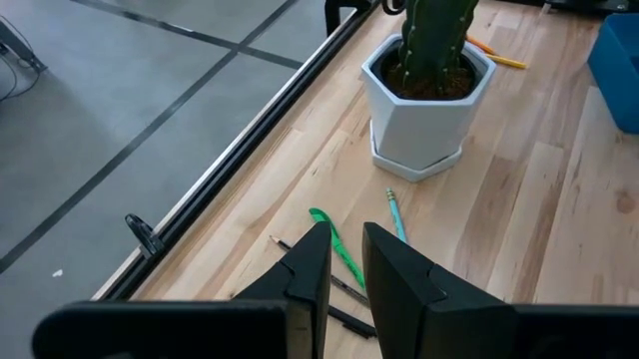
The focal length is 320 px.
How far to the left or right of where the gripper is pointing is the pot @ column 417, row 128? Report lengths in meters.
0.096 m to the right

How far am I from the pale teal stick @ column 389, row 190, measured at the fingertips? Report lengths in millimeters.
333 mm

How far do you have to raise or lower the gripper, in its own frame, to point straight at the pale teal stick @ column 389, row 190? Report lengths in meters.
0.103 m down

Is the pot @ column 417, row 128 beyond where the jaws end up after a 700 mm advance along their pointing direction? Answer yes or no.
no

